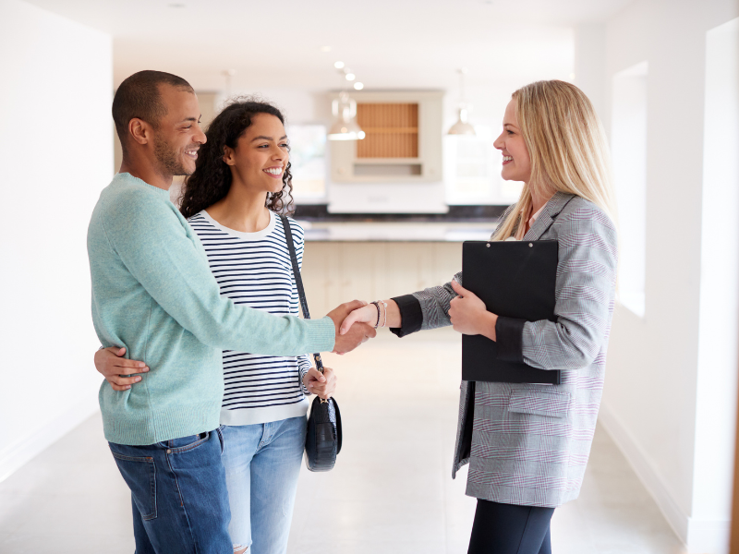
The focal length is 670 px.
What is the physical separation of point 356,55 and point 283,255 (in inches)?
196

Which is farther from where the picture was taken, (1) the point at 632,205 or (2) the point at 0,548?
(1) the point at 632,205

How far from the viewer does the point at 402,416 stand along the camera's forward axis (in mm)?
4512

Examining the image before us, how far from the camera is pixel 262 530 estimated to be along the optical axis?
5.54 feet

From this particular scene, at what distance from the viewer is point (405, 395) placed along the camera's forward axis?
501cm

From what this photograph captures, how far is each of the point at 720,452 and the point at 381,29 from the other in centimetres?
364

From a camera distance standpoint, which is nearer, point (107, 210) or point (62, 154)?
point (107, 210)

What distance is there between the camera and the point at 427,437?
13.5 feet

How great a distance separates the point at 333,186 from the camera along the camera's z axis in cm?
916

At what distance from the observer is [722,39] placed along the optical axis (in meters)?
2.63

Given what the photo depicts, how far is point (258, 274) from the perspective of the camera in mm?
1654

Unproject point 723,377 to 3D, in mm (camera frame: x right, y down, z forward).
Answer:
(1424, 403, 2709)

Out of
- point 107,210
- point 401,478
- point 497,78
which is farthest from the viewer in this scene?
point 497,78

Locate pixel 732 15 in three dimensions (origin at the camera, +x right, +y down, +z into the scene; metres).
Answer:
(1.32, -0.95, 2.44)

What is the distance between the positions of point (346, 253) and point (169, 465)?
5.78 metres

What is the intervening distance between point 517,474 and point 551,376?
22 centimetres

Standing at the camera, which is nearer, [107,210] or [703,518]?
[107,210]

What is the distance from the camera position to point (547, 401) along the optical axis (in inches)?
55.9

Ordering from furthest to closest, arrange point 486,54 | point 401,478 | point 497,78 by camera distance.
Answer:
point 497,78, point 486,54, point 401,478

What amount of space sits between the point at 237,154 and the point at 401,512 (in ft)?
6.73

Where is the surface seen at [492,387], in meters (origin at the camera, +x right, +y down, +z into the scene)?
(0.27, 0.24, 1.46)

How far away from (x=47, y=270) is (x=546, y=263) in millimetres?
3490

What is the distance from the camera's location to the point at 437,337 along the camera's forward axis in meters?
6.98
